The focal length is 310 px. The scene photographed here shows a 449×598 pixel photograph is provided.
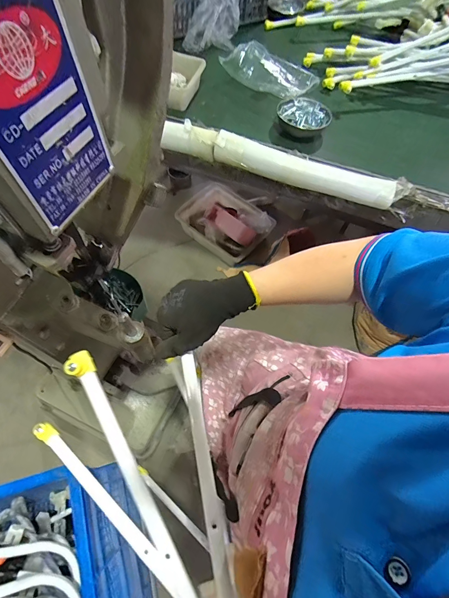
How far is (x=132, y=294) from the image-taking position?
2.160 feet

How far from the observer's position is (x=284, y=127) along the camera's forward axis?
85.8 cm

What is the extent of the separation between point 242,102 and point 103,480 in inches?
40.06

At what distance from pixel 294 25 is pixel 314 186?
77.8 cm

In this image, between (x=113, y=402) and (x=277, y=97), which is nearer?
(x=277, y=97)

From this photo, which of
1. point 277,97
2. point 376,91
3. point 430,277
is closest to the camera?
point 430,277

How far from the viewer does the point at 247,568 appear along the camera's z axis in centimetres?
22.7

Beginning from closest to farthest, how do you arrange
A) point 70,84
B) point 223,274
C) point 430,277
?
point 70,84 → point 430,277 → point 223,274

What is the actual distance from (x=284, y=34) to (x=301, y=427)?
1.472m

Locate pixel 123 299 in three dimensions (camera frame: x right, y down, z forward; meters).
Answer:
(-0.215, 0.000, 0.650)

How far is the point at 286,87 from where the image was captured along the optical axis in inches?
36.57

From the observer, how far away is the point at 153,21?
20.8cm

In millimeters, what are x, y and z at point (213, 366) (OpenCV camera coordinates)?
(-26, 161, 729)

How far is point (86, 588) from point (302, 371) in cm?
56.9

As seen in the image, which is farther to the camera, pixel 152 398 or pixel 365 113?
pixel 152 398

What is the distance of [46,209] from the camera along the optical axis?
0.611ft

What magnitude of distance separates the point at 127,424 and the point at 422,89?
162.2 cm

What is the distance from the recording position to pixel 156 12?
8.03 inches

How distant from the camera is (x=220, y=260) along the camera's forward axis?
177.7 cm

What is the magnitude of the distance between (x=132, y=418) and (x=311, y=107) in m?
1.235

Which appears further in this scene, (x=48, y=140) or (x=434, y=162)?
(x=434, y=162)

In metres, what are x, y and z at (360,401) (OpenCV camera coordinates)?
(0.088, 0.066, 0.198)

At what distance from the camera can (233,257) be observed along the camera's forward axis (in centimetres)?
163.0
